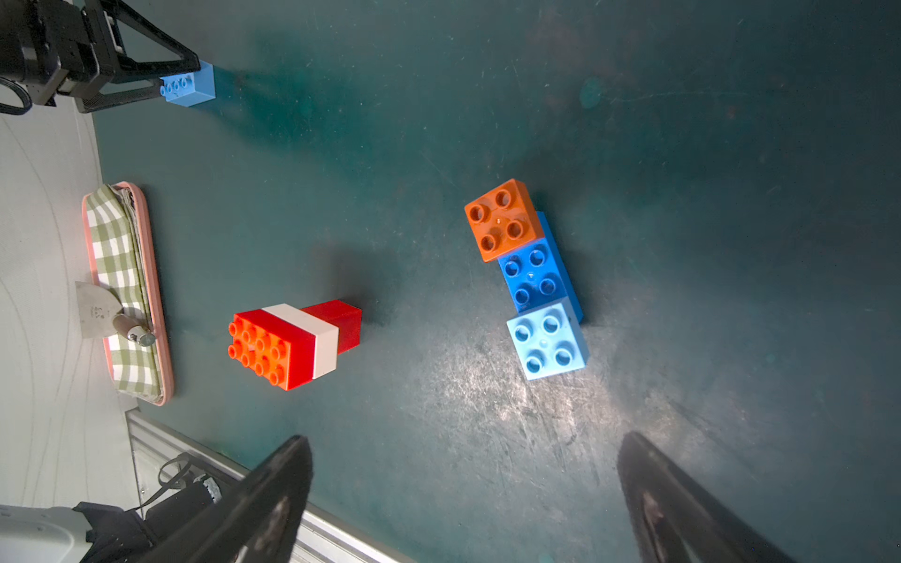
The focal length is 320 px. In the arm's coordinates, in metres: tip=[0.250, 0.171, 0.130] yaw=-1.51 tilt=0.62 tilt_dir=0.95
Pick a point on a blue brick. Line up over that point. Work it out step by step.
Blue brick: at (549, 341)
Going straight down, the gripper lands at: (528, 369)
Offset right in the picture ~ 0.009 m
Offset up in the picture ~ 0.014 m
Picture right, in the arm's axes = (cos(yaw), sin(yaw)) = (cos(-1.51), sin(-1.51)) = (0.061, -0.998)
Picture up, in the arm's axes = (-sin(yaw), cos(yaw)) = (0.998, 0.061)
Move = offset right * picture right + offset up * picture up = 0.009 * (0.061, -0.998) + 0.014 * (0.998, 0.061) = (0.015, -0.008) m
Target = tip + move = (0.250, 0.171) + (0.015, -0.008) = (0.265, 0.163) m
Length of the move = sqrt(0.015**2 + (-0.008)**2) = 0.017 m
Already lined up (within 0.02 m)? 0.017 < 0.02, so yes
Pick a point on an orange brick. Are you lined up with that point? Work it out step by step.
Orange brick: at (502, 216)
Going straight down, the gripper lands at: (528, 369)
Offset right in the picture ~ -0.017 m
Offset up in the picture ~ 0.075 m
Picture right, in the arm's axes = (cos(yaw), sin(yaw)) = (cos(-1.51), sin(-1.51)) = (0.061, -0.998)
Picture up, in the arm's axes = (-sin(yaw), cos(yaw)) = (0.998, 0.061)
Move = offset right * picture right + offset up * picture up = -0.017 * (0.061, -0.998) + 0.075 * (0.998, 0.061) = (0.074, 0.022) m
Target = tip + move = (0.250, 0.171) + (0.074, 0.022) = (0.324, 0.193) m
Length of the move = sqrt(0.074**2 + 0.022**2) = 0.077 m
Lined up (within 0.02 m)? 0.077 >= 0.02, so no
